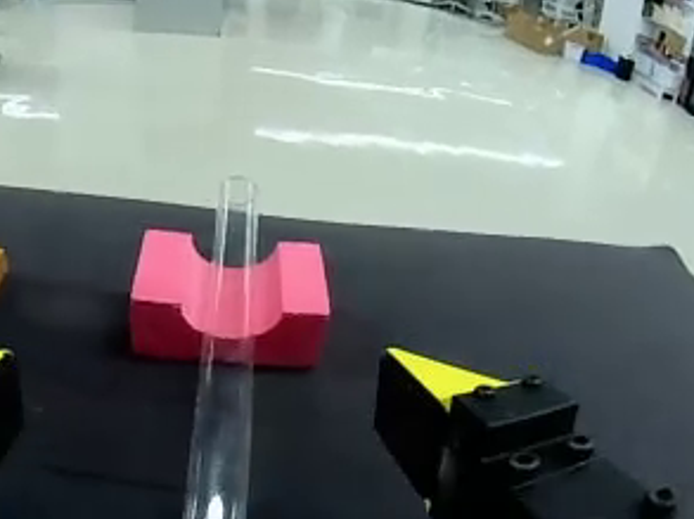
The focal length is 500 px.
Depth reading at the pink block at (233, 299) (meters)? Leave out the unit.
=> 0.21
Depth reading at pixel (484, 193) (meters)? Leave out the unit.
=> 2.25
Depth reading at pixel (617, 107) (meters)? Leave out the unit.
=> 4.09
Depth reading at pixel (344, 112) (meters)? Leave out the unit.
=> 2.67
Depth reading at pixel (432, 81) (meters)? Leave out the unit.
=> 3.39
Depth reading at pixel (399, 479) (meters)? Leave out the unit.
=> 0.18
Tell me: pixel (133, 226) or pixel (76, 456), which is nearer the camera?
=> pixel (76, 456)
